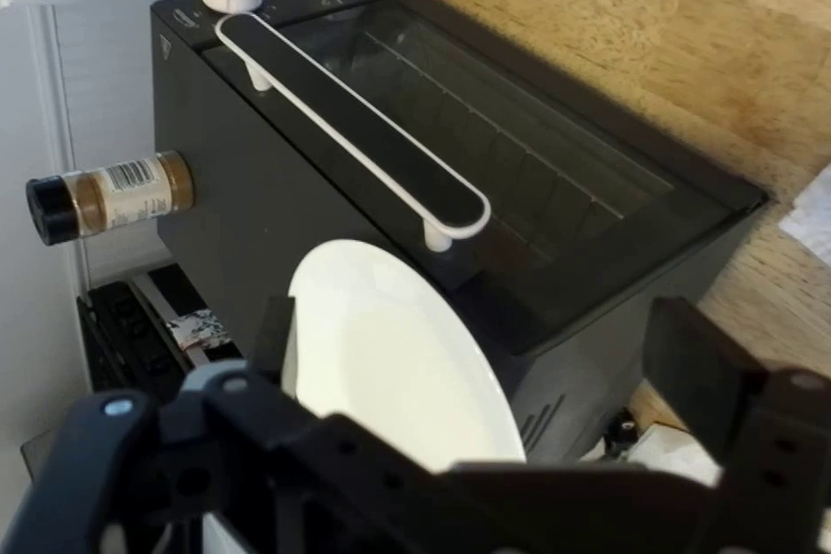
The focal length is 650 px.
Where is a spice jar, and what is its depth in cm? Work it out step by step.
Position in the image: (112, 198)
Endpoints: (30, 215), (192, 181)
Size in pixels = √((192 - 30)² + (215 - 181)²) = 166 px
Physical size ≈ 10.4 cm
Depth = focal length × physical size / size in pixels = 650 × 10.4 / 166 = 40.7 cm
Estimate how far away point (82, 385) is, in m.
2.137
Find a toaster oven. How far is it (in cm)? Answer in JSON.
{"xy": [250, 190], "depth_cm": 38.3}
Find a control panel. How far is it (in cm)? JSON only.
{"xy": [289, 7], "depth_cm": 45.2}
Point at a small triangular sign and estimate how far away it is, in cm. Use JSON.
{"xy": [165, 46], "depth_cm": 43.1}
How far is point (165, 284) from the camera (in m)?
1.883
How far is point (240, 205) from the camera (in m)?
0.398
